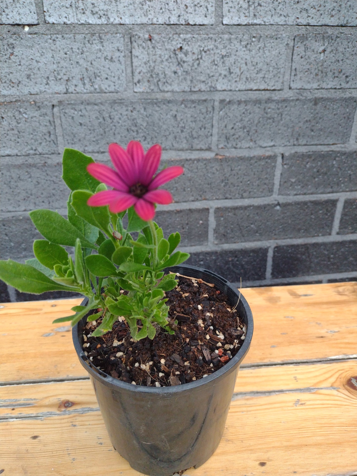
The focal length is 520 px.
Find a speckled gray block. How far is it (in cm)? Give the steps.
Location: (138, 123)
Opposite edges: (63, 125), (211, 122)
Apparent size = √((211 − 63)² + (125 − 122)²) = 148 px
Actual size ≈ 21.9 cm
Depth = focal length × actual size ÷ apparent size = 520 × 21.9 ÷ 148 = 76.9 cm
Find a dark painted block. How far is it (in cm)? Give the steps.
Location: (273, 221)
Opposite edges: (215, 226), (333, 216)
Apparent size = √((333 − 215)² + (226 − 216)²) = 118 px
Actual size ≈ 20.2 cm
Depth = focal length × actual size ÷ apparent size = 520 × 20.2 ÷ 118 = 89.0 cm
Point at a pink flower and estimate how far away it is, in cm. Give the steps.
Location: (133, 180)
Opposite edges: (88, 199), (182, 172)
Apparent size = √((182 − 88)² + (199 − 172)²) = 98 px
Actual size ≈ 7.3 cm
Depth = focal length × actual size ÷ apparent size = 520 × 7.3 ÷ 98 = 38.7 cm
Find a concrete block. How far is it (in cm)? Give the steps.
Location: (207, 62)
Opposite edges: (133, 62), (284, 59)
Apparent size = √((284 − 133)² + (62 − 59)²) = 151 px
Actual size ≈ 21.6 cm
Depth = focal length × actual size ÷ apparent size = 520 × 21.6 ÷ 151 = 74.4 cm
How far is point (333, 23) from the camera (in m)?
0.741
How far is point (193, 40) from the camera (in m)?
0.721
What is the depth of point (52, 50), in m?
0.704
